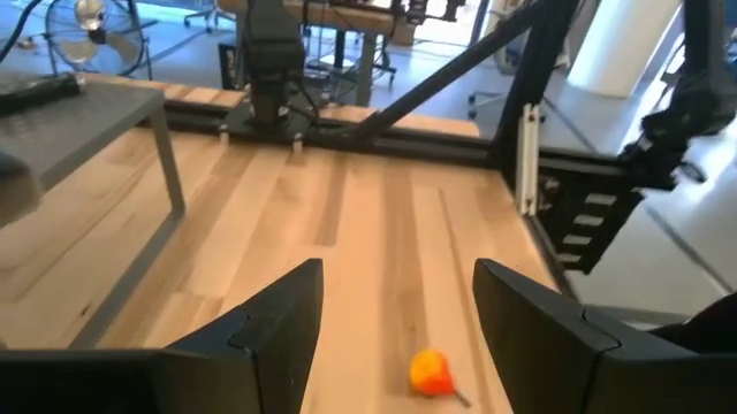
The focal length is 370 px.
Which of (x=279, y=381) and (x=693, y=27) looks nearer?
(x=279, y=381)

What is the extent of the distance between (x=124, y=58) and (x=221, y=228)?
114.67 inches

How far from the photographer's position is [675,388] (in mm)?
45

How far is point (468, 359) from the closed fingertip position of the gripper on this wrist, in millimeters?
229

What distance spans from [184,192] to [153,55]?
3.274 metres

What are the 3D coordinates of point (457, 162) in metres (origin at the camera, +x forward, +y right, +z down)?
(0.575, 0.134, -0.074)

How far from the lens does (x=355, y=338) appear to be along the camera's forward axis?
306mm

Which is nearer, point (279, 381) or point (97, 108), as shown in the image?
point (279, 381)

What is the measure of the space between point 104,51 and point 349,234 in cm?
296.6

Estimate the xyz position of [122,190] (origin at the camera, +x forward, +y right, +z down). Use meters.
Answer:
(0.424, -0.285, -0.023)

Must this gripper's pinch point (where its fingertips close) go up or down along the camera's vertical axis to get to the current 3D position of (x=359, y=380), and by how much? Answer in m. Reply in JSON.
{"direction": "down", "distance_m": 0.107}

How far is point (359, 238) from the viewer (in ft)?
1.339

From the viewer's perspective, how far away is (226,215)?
411 mm

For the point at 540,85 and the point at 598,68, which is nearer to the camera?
the point at 540,85

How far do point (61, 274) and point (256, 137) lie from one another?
11.55 inches

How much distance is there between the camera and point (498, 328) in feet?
0.295

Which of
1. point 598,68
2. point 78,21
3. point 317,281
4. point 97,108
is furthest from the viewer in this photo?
point 598,68

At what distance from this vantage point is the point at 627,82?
11.271 feet

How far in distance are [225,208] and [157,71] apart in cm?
295.3

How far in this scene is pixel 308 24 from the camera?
156.9 centimetres

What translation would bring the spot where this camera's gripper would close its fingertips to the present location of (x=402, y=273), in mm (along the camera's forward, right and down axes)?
(264, 21, 43)

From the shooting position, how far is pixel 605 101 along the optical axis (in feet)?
11.750

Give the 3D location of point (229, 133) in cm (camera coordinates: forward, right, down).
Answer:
(54.1, -20.5, -11.2)

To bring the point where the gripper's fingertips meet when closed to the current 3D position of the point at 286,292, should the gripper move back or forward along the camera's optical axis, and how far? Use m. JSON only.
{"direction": "back", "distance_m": 0.030}

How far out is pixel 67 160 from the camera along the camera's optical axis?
0.229m

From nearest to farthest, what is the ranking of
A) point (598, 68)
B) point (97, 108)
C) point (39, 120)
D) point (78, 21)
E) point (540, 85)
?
point (39, 120) < point (97, 108) < point (540, 85) < point (78, 21) < point (598, 68)

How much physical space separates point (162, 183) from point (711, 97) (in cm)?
71.2
